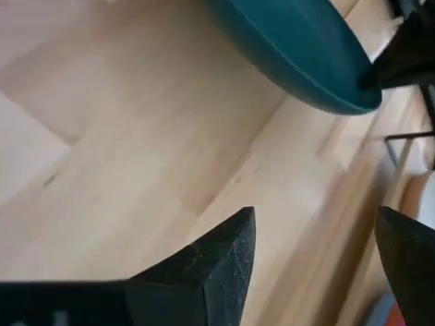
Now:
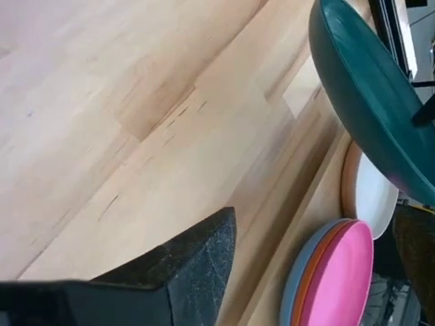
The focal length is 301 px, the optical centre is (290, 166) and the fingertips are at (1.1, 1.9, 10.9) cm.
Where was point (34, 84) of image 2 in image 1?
[101, 169]
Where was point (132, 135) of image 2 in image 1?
[191, 211]
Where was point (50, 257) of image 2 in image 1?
out of view
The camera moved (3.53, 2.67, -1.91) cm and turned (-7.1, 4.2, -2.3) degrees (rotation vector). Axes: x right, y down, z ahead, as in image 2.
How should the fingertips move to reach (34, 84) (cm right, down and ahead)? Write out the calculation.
Match in image 1: (101, 169)
Lens distortion: small
With the camera's turn undone = (101, 169) rotated by (7.1, -4.2, 2.3) degrees = (68, 122)
Disparity in y = 122 - 84 = 38 px
Pixels from centre = 122 - 166 = -44 px
Depth = (focal length × move down - pixels from centre × move ahead) / disparity = (301 × 2.67 - (-44) × (-1.91)) / 38 = (803.67 - 84.04) / 38 = 719.63 / 38 = 18.9 cm
Right of the camera ≈ -16.3 cm
Down from the camera ≈ -5.2 cm
Offset = (right, down, depth) - fingertips = (-16.3, -5.2, 18.9) - (1.1, 1.9, 10.9) = (-17.4, -7.1, 8.0) cm
Between the fingers? no
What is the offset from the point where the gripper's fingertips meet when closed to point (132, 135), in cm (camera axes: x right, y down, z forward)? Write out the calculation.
Match in image 1: (191, 211)
Lens distortion: small
With the camera's turn undone = (191, 211) rotated by (7.1, -4.2, 2.3) degrees = (166, 170)
Disparity in y = 170 - 135 = 35 px
Pixels from centre = 170 - 166 = 4 px
Depth = (focal length × move down - pixels from centre × move ahead) / disparity = (301 × 2.67 - 4 × (-1.91)) / 35 = (803.67 - (-7.64)) / 35 = 811.31 / 35 = 23.2 cm
Right of the camera = (x - centre x) × depth / focal length = (132 - 290) × 23.2 / 301 = -12.2 cm
Down from the camera = (y - centre y) × depth / focal length = (135 - 166) × 23.2 / 301 = -2.4 cm
Offset = (right, down, depth) - fingertips = (-12.2, -2.4, 23.2) - (1.1, 1.9, 10.9) = (-13.3, -4.3, 12.3) cm
Between the fingers? no
